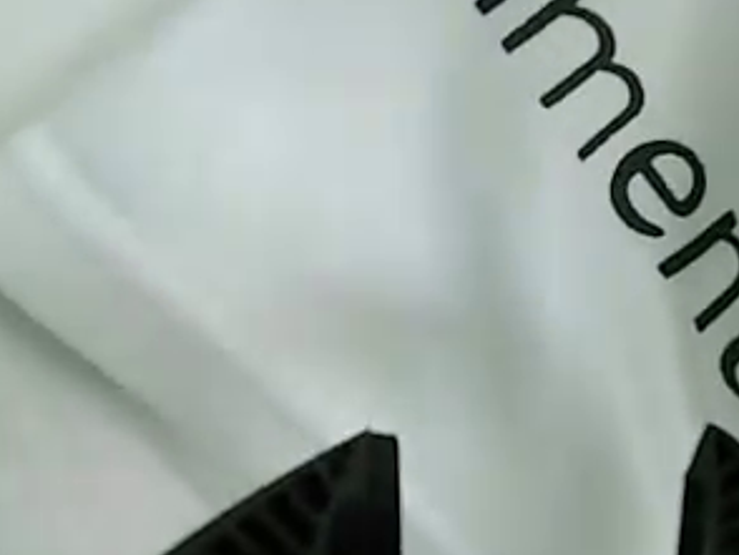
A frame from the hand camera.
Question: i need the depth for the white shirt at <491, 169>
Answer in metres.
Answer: Roughly 0.159 metres from the viewpoint.

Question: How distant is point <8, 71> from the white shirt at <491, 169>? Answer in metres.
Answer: Around 0.069 metres, point to point.

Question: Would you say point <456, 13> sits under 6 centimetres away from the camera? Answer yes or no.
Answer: no

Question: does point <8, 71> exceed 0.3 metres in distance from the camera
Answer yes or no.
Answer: no

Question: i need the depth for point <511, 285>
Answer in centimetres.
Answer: Around 16.4 centimetres.

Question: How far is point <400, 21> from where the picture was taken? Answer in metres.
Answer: I'd say 0.155 metres.

